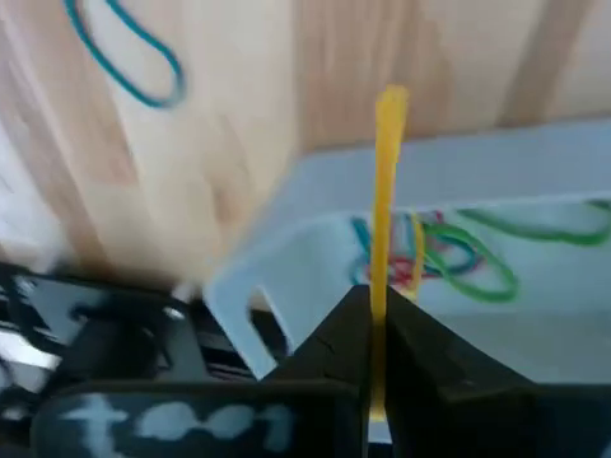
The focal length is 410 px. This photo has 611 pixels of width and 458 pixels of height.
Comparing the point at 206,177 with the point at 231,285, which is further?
the point at 206,177

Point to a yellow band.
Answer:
(387, 191)

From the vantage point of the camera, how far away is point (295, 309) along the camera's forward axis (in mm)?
221

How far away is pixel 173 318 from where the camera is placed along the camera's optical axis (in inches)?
11.15

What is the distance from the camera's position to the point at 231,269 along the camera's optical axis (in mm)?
154

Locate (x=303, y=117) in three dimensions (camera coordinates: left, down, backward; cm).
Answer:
(0.0, -5.0, -18.7)

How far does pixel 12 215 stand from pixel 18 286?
0.050 meters

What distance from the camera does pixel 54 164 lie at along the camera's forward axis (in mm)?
246

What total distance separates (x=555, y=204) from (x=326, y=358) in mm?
162

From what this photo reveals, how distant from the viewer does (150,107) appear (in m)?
0.203

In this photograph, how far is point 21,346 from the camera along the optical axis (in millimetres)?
421

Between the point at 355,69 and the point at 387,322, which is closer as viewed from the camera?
the point at 387,322

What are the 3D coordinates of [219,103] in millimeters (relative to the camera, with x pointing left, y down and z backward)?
(39, -57, -192)

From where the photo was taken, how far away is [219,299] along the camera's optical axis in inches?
6.44

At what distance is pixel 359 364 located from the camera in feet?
0.210

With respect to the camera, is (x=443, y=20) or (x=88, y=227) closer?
(x=443, y=20)

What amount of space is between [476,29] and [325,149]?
0.081m

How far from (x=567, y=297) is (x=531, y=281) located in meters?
0.023
